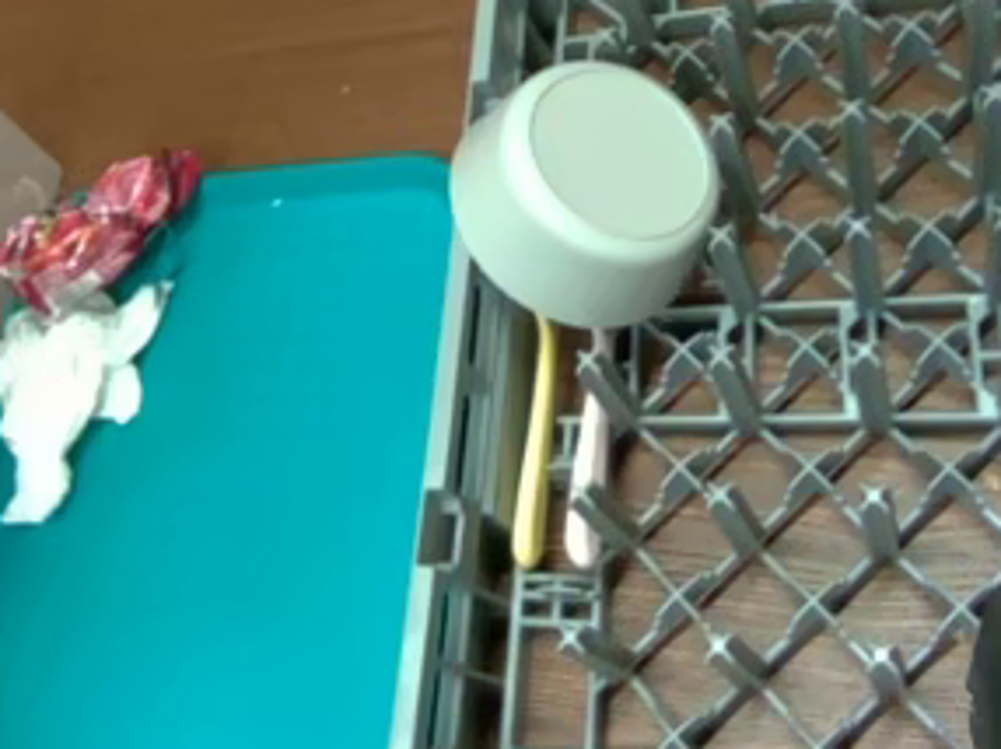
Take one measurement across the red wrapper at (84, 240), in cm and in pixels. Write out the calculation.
Actual size ≈ 12.0 cm
Endpoints: (13, 282), (197, 176)
Apparent size = √((197 - 13)² + (282 - 176)²) = 212 px
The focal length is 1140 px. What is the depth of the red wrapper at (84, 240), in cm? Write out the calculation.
Distance from the camera = focal length × actual size / apparent size = 1140 × 12.0 / 212 = 64.5 cm
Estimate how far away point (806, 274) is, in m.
0.51
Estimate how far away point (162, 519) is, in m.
0.59
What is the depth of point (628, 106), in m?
0.48
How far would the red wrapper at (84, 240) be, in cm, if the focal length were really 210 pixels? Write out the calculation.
Distance from the camera = focal length × actual size / apparent size = 210 × 12.0 / 212 = 11.9 cm
